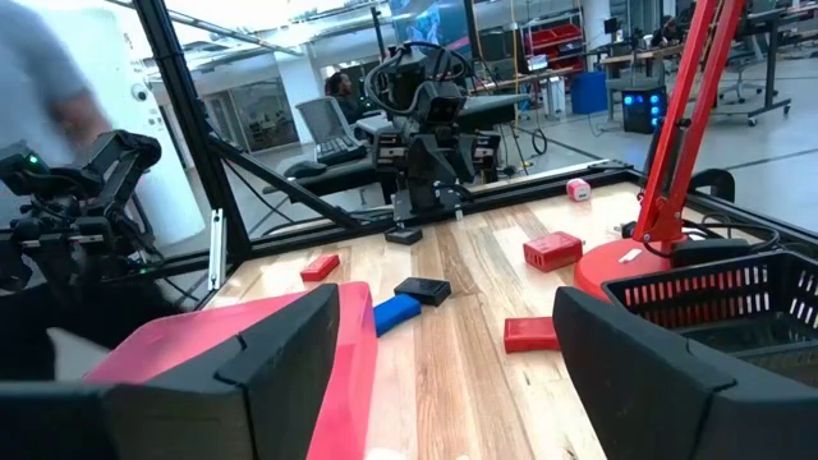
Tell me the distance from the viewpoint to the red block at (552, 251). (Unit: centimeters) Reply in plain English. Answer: The range from the camera to the red block at (552, 251) is 49.9 centimeters.
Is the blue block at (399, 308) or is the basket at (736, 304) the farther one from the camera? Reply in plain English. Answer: Comparing how far the blue block at (399, 308) and the basket at (736, 304) are from the camera, the farther is the blue block.
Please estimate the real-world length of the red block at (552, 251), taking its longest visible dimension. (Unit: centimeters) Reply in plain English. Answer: The longest side of the red block at (552, 251) is approximately 7.0 centimeters.
